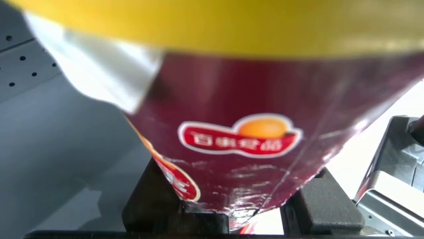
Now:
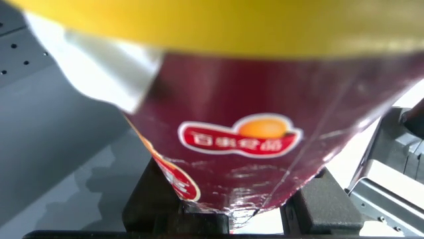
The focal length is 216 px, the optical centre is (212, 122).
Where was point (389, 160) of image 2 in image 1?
[397, 171]
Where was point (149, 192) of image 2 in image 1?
on the gripper
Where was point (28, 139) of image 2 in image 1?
[35, 152]
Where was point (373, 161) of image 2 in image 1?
[380, 172]
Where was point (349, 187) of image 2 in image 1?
[355, 198]
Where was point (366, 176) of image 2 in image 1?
[372, 187]
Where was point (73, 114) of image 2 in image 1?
[80, 127]
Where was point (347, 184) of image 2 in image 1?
[353, 196]
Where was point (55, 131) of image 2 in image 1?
[63, 145]
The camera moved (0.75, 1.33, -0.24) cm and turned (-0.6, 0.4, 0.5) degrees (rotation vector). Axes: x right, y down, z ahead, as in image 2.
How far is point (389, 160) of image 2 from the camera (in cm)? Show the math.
Same point in image 1: (397, 171)
Lens distortion: small
Corrected for the turn = (397, 171) rotated by (0.6, -0.4, -0.5) degrees = (394, 167)
Parallax in y = 167 − 160 = 7 px, too small to triangulate
Depth ≈ 41.6 cm
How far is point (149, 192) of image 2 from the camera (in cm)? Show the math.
Same point in image 1: it moves with the camera, so can't triangulate
Depth ≈ 7.4 cm
